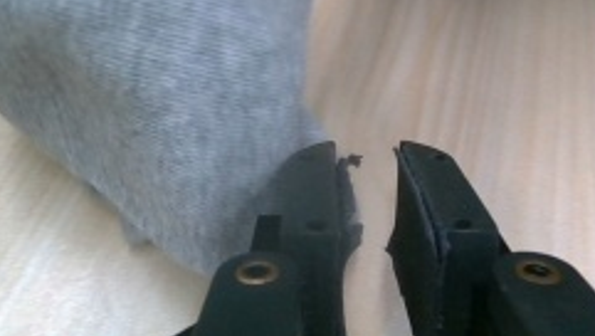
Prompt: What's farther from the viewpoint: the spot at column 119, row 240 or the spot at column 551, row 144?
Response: The spot at column 551, row 144

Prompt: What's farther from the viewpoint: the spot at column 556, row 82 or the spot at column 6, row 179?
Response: The spot at column 556, row 82

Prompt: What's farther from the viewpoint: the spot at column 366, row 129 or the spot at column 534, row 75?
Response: The spot at column 534, row 75

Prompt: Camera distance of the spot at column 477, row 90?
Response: 16.2 centimeters

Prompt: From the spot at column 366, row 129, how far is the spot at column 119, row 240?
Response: 6.9 centimeters

